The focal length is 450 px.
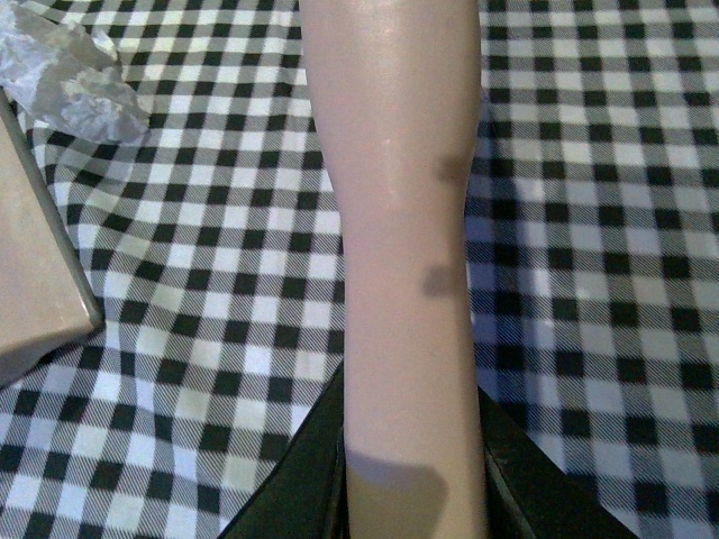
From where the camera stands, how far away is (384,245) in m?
0.080

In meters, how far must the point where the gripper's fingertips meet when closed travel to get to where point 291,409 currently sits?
0.075

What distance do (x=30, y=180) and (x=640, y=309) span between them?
272mm

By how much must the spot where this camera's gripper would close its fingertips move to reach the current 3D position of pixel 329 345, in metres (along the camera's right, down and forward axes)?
(-0.019, 0.004, 0.070)

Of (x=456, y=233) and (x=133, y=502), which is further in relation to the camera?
(x=133, y=502)

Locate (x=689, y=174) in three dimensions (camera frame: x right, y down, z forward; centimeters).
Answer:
(13.4, -4.1, 18.1)

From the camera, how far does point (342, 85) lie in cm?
8.9

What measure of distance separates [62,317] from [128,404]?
44 mm

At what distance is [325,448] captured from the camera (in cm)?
7.2

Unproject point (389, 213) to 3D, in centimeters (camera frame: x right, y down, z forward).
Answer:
(0.5, -1.1, 8.1)

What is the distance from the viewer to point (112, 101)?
20.7 centimetres

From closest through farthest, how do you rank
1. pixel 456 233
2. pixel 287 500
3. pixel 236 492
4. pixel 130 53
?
pixel 287 500, pixel 456 233, pixel 236 492, pixel 130 53

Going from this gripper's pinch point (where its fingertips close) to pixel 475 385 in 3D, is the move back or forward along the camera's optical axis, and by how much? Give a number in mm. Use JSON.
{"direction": "back", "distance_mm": 24}

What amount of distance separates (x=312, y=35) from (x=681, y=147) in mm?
171

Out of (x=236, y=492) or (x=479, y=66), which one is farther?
(x=236, y=492)

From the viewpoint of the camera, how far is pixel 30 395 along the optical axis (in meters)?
0.176

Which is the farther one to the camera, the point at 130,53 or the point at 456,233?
the point at 130,53

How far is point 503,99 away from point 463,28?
0.416ft

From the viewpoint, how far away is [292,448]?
2.85 inches

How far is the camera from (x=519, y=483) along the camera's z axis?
0.066 meters

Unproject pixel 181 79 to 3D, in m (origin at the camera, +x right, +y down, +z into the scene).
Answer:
(-0.093, -0.102, 0.230)

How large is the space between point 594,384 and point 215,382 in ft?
0.452

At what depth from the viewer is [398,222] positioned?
80 millimetres

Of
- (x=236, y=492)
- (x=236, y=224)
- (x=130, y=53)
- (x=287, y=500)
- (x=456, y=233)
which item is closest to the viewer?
(x=287, y=500)

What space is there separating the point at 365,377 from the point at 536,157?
0.506ft

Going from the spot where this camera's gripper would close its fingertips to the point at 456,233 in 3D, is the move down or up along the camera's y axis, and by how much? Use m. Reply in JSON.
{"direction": "up", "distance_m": 0.030}

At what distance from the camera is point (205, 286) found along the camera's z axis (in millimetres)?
184
